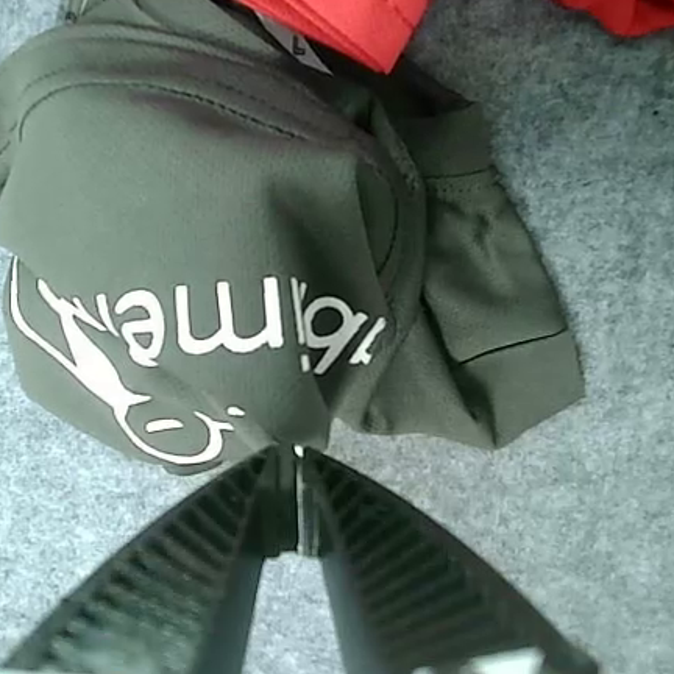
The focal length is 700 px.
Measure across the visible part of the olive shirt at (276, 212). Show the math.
Physical size ≈ 14.2 cm
Endpoints: (8, 337), (484, 116)
Size in pixels = √((484 - 8)² + (337 - 116)²) = 525 px
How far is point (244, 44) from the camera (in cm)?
16.2
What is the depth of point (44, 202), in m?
0.154
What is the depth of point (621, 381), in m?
0.214
